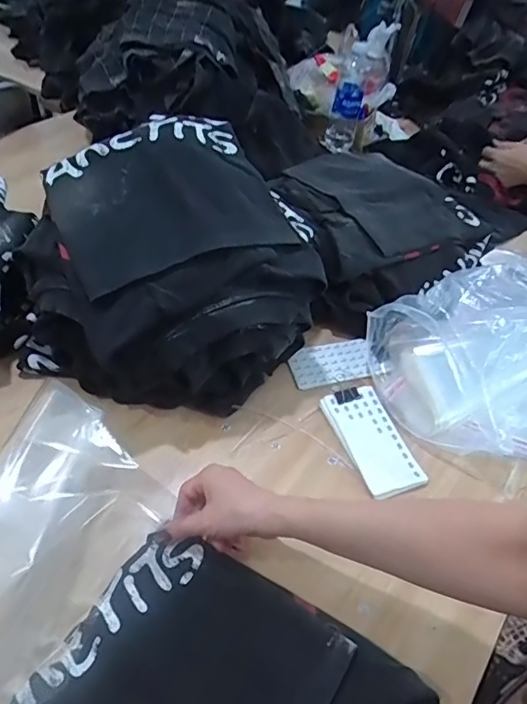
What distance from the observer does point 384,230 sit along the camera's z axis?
73.9cm

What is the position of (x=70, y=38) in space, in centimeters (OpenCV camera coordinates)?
(-39.7, -64.6, 104.4)

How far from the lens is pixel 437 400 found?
0.618m

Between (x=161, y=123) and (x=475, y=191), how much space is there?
0.693 meters

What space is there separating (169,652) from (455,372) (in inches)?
16.84

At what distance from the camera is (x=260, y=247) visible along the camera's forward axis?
567 millimetres

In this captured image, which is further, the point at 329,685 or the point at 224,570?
the point at 224,570

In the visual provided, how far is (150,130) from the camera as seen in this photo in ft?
1.987

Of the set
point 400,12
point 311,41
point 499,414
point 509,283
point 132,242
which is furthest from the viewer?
point 311,41

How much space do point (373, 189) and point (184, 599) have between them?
0.637 m

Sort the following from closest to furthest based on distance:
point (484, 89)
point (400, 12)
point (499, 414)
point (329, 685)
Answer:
point (329, 685)
point (499, 414)
point (400, 12)
point (484, 89)

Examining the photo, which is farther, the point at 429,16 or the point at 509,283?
the point at 429,16

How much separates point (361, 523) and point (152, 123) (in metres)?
0.519

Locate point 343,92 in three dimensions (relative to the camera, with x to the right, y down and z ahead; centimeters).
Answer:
(16.3, -52.9, 103.2)

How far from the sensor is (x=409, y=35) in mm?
1204

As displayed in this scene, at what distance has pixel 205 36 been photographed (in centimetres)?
85.0

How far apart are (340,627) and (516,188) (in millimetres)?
917

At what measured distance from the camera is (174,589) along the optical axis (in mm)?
470

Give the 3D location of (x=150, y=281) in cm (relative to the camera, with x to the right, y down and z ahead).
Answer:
(-11.8, -7.4, 52.9)

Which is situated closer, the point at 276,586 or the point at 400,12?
the point at 276,586

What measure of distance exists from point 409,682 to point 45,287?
1.703ft

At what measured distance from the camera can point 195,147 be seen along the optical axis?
0.607 metres

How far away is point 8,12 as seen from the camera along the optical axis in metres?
1.532
